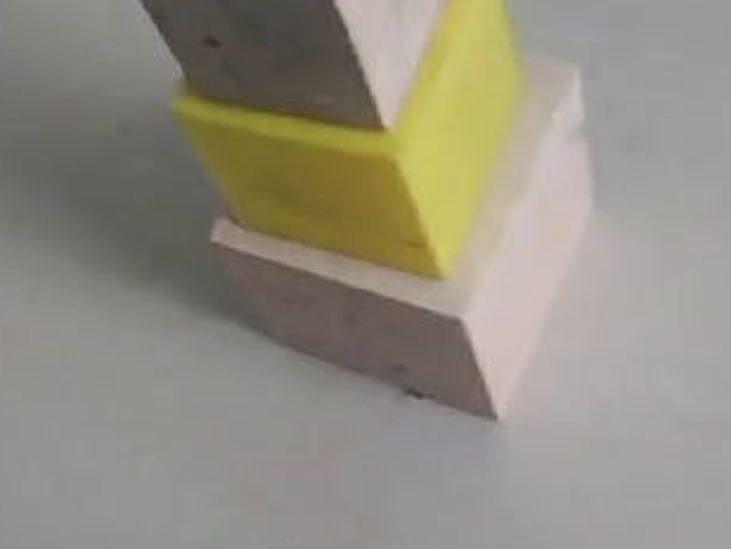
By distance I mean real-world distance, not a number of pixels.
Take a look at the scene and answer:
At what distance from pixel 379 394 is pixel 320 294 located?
6.4 centimetres

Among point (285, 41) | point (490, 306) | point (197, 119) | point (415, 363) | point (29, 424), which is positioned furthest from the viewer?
point (29, 424)

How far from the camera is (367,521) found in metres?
0.367

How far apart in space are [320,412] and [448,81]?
150mm

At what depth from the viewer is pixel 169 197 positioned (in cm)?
44.3

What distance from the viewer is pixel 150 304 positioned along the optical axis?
423 millimetres

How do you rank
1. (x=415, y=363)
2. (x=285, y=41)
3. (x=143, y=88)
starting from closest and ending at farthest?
(x=285, y=41)
(x=415, y=363)
(x=143, y=88)

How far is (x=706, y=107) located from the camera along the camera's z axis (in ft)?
1.340

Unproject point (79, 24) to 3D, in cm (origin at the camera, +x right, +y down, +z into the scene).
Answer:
(-12.3, -10.7, 49.6)

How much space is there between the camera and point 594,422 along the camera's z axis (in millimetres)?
367

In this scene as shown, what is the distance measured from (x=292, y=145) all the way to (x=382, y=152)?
0.023 meters

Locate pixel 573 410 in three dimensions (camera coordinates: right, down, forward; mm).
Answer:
(64, 42, 370)

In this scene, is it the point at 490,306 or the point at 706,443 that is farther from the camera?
the point at 706,443

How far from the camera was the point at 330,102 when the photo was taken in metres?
0.255

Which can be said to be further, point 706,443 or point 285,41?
point 706,443

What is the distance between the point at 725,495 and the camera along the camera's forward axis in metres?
0.349

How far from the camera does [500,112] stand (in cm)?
31.2

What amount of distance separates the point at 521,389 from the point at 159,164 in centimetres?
16.9

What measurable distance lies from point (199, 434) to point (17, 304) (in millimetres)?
99

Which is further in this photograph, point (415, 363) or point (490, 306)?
point (415, 363)

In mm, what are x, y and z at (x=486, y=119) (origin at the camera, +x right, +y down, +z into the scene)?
(30, -39, 303)

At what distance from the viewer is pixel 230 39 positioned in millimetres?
246

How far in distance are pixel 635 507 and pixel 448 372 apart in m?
0.067
